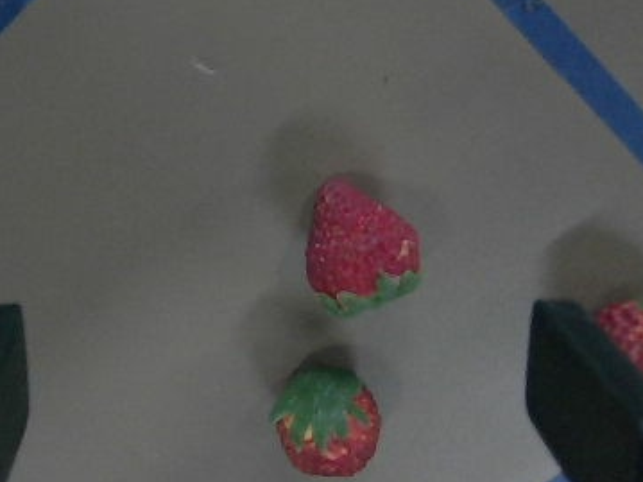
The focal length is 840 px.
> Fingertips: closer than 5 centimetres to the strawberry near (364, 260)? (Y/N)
N
